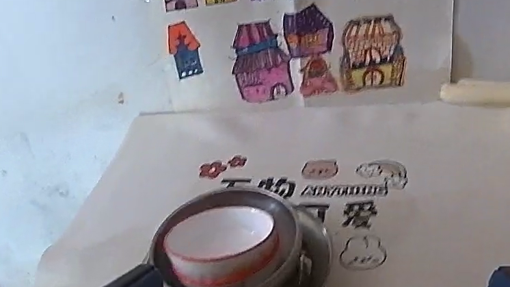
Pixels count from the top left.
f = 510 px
**Question:** The white bowl @ column 222, row 245 — how wide is it in reality?
A) 87 millimeters B) 128 millimeters
**Answer:** A)

